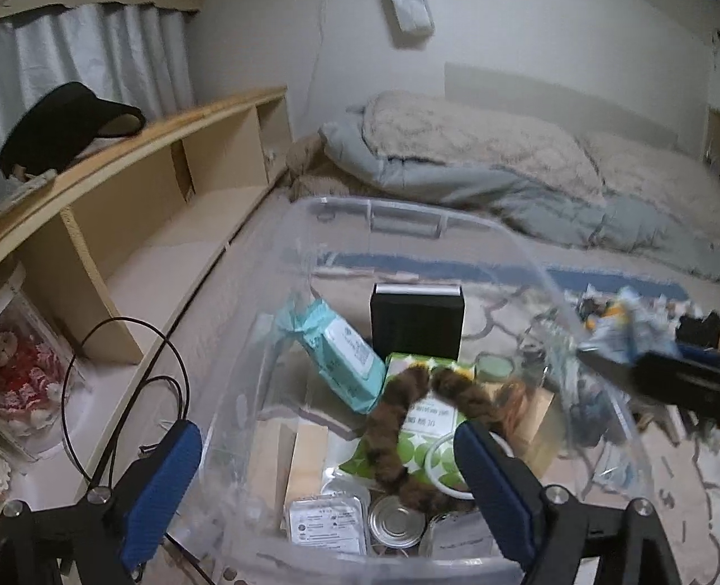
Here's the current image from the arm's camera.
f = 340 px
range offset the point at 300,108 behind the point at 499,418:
80.3 cm
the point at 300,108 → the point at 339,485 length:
119.9 cm
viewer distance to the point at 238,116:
81.4 cm
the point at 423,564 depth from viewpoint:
9.9 cm
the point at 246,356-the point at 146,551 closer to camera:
the point at 146,551
